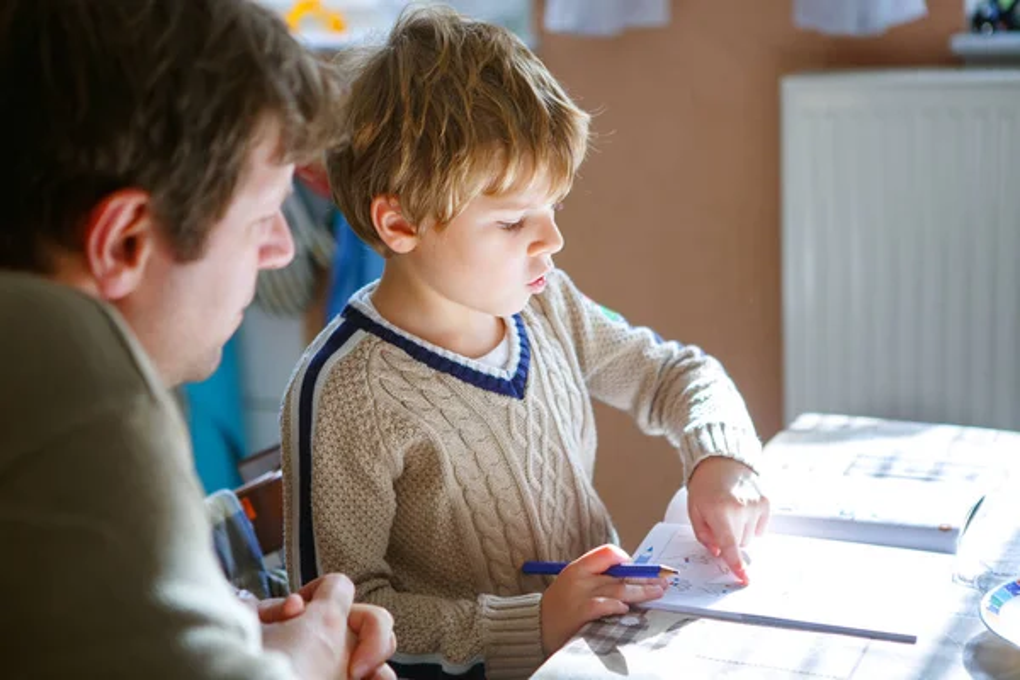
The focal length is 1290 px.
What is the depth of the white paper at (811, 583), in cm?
115.8
